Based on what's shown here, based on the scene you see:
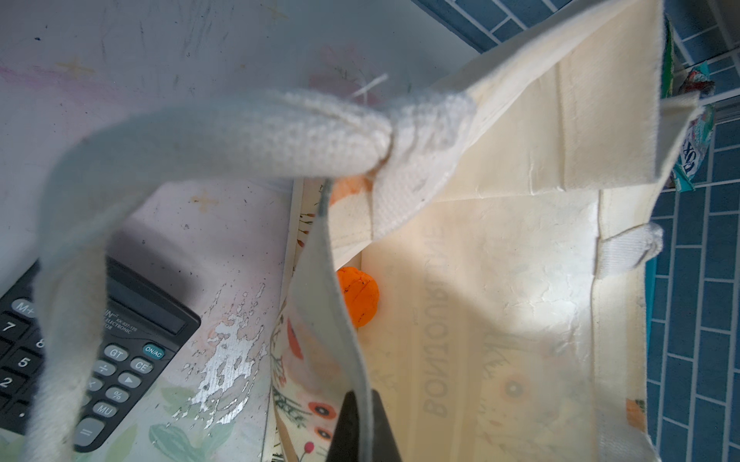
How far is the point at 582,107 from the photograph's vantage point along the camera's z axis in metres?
0.13

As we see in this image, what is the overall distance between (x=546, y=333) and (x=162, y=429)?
14.57 inches

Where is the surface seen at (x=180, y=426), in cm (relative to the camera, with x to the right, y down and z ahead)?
(-18.8, 17.4, 26.7)

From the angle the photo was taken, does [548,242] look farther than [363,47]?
No

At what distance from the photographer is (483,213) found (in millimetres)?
226

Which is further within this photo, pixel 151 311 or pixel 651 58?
pixel 151 311

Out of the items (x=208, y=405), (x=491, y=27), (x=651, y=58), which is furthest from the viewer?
(x=491, y=27)

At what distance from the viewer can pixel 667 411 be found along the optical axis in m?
0.56

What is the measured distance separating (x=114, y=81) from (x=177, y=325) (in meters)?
0.21

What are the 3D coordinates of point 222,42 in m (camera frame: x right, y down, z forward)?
(-0.148, -0.202, 0.274)

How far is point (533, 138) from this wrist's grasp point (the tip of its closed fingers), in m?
0.17

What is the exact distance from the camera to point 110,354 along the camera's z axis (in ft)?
0.72

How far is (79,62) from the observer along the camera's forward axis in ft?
0.73

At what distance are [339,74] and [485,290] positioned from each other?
0.990ft

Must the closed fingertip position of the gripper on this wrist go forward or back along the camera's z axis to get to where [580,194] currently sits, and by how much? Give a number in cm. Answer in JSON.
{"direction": "forward", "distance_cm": 6.3}

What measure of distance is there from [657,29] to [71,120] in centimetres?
38.8

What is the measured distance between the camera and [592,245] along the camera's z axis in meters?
0.18

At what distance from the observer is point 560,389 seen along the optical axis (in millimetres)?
221

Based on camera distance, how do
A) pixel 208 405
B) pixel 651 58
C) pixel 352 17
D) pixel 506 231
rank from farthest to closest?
pixel 352 17 > pixel 208 405 > pixel 506 231 > pixel 651 58

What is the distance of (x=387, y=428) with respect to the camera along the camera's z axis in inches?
2.88

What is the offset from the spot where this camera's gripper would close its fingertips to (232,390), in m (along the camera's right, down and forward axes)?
(-0.143, 0.100, 0.194)

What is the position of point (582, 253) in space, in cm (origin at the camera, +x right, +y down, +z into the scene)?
(15.6, 0.5, 18.3)

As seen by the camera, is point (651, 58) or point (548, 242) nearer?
point (651, 58)

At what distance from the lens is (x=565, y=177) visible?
0.15 metres

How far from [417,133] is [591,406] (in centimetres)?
27.2

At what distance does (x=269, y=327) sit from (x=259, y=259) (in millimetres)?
75

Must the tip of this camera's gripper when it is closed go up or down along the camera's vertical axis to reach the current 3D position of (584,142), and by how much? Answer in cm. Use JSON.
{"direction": "up", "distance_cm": 10.2}
